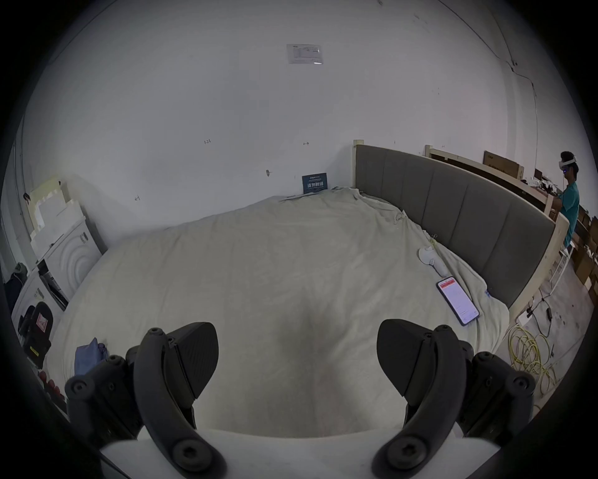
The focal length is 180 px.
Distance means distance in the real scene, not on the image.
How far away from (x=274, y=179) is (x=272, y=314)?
0.909 m

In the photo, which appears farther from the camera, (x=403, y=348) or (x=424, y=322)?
(x=424, y=322)

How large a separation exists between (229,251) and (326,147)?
0.906 m

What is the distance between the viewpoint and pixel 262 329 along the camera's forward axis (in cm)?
39.9

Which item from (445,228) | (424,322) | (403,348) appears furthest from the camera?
(445,228)

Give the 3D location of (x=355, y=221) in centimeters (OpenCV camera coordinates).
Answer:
(24.6, -8.1, 74.5)

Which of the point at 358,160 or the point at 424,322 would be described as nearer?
the point at 424,322

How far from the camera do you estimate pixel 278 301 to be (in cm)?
46.7

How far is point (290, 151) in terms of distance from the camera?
3.421ft

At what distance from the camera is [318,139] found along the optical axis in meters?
1.036

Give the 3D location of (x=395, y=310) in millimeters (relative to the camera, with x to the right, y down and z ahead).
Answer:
(251, 184, 394)

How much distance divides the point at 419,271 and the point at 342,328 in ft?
1.037

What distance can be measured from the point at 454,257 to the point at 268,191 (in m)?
1.083

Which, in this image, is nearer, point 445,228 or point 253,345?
point 253,345

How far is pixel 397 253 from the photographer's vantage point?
552 millimetres

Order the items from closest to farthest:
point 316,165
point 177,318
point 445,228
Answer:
point 177,318, point 445,228, point 316,165

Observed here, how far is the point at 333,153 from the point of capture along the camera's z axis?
1.110 metres

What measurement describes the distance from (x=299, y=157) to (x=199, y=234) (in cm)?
77.2

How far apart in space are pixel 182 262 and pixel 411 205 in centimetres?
101.3

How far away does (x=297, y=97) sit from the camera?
0.859m

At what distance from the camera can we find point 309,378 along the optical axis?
0.294 metres

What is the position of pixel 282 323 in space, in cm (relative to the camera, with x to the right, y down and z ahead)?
(-4.4, 20.8, 41.0)

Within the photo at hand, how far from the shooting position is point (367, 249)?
1.936ft
